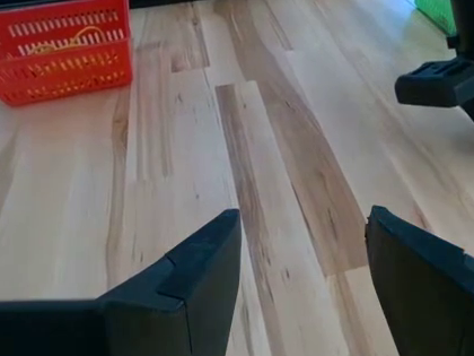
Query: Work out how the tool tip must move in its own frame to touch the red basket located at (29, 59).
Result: 236 millimetres left; 26 millimetres up; 251 millimetres forward
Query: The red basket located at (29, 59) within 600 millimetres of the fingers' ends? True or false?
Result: true
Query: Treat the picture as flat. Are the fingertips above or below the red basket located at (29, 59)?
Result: below
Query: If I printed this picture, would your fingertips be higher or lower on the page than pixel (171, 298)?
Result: higher
